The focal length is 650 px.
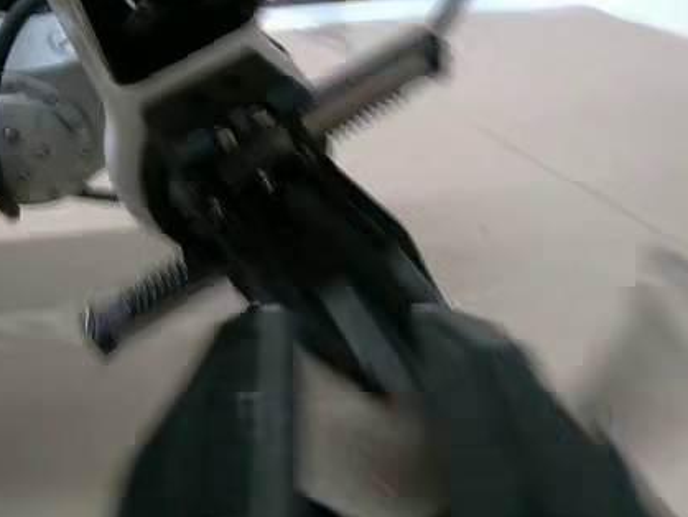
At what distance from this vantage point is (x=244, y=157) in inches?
6.21

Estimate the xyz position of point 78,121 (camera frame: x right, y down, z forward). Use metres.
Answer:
(-0.093, -0.048, 0.222)

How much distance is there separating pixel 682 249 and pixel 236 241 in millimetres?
305

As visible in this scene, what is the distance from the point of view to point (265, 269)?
155mm

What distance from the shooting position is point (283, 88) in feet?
0.543

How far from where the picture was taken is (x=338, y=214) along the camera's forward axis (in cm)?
15.9

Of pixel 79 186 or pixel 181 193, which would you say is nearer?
pixel 181 193

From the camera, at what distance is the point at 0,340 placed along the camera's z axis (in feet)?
0.900

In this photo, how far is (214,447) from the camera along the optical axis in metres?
0.065

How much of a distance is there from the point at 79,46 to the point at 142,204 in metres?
0.048

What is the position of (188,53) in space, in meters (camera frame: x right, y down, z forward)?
(-0.037, -0.048, 0.151)

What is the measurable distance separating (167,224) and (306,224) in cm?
4.6

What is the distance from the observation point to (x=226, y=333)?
85mm

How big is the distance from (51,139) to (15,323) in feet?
0.346

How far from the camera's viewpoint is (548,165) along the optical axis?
456mm

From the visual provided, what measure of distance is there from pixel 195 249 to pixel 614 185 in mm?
343

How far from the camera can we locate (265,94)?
0.165m

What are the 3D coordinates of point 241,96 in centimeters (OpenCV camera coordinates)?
(-2.6, -4.1, 16.3)

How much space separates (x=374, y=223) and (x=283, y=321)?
0.251ft
